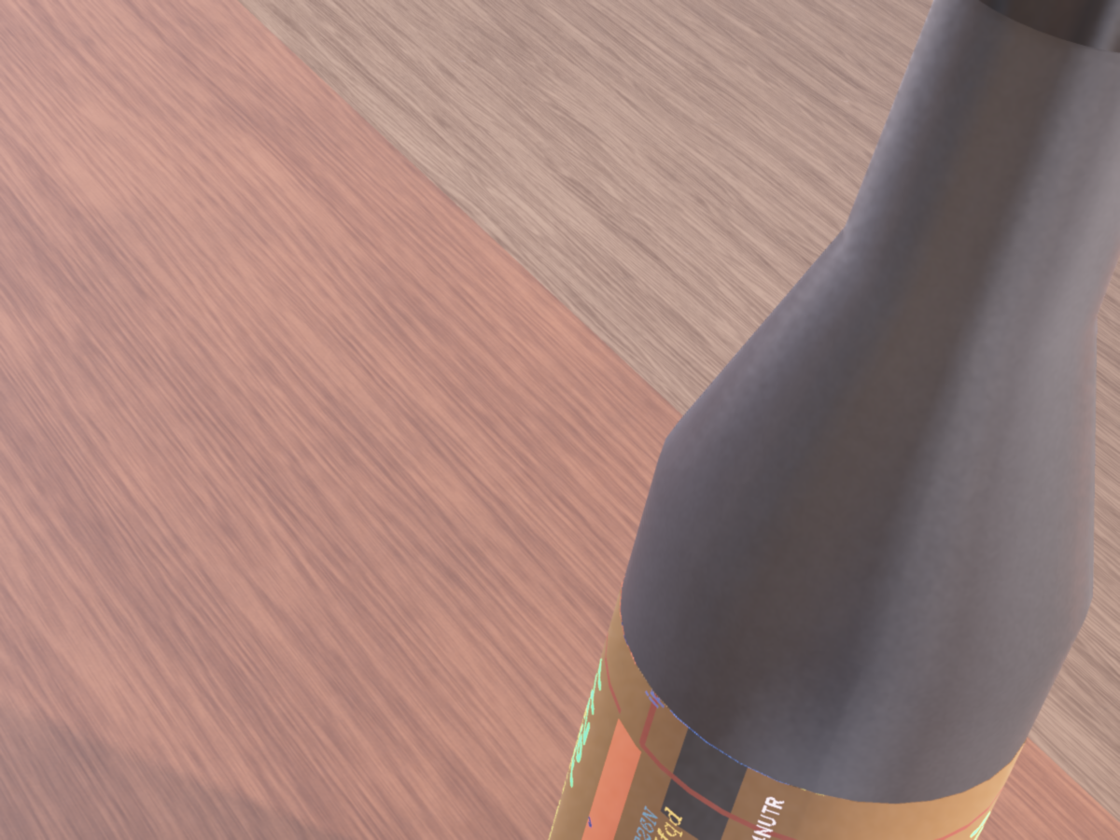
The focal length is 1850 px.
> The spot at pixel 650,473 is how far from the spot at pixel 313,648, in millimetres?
The straight-line distance between the spot at pixel 313,648 and the spot at pixel 650,473 is 112 millimetres.
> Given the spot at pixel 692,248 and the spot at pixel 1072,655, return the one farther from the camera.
For the spot at pixel 692,248 versus the spot at pixel 1072,655, the deeper object is the spot at pixel 692,248.
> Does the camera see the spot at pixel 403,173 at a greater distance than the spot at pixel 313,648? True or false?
true
